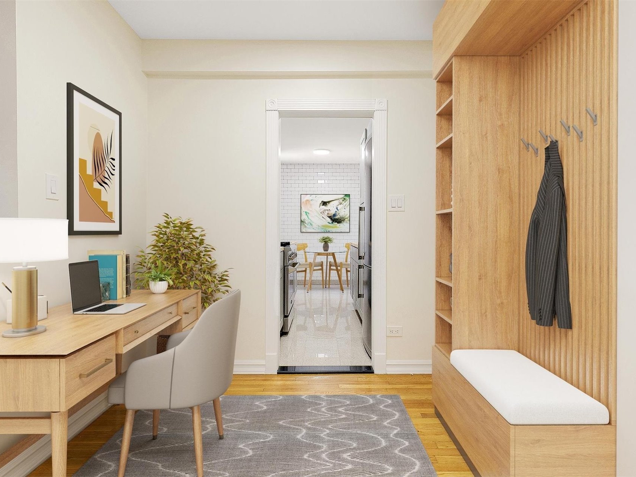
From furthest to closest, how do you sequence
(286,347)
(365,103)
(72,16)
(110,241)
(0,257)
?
(286,347)
(365,103)
(110,241)
(72,16)
(0,257)

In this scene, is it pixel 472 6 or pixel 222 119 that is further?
pixel 222 119

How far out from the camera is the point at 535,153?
2.21m

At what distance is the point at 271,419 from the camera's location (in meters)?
2.63

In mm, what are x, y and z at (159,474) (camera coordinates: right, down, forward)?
(-767, 1147, 2014)

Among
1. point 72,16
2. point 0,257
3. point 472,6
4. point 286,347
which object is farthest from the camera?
point 286,347

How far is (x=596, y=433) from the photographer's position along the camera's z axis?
5.19 feet

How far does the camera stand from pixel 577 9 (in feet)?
6.06

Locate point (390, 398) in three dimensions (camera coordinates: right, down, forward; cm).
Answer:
(53, 116, 296)

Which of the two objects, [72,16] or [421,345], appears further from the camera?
[421,345]

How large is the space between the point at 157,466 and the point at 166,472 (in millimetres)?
86

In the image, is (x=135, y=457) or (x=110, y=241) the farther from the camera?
(x=110, y=241)

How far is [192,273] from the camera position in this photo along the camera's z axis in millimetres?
3287

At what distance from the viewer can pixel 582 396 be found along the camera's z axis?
1658 mm

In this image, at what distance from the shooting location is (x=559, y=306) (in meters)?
1.90

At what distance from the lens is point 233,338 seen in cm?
212

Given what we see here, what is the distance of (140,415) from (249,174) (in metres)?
1.97

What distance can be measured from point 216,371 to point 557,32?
2.38 meters

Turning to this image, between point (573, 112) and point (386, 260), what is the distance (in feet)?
6.20

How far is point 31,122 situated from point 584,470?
295 centimetres

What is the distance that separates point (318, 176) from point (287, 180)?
2.27 ft

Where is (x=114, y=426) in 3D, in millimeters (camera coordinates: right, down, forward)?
(-1270, 1173, 2599)

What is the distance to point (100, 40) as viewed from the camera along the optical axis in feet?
9.19
